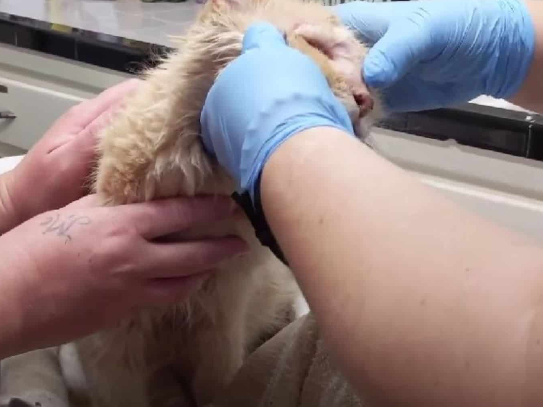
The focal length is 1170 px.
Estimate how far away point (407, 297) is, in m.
0.666
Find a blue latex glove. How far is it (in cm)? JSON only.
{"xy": [443, 49], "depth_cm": 102.3}
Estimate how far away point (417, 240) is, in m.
0.676
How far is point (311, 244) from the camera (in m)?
0.702
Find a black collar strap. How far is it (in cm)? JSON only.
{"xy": [259, 220], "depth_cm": 79.5}
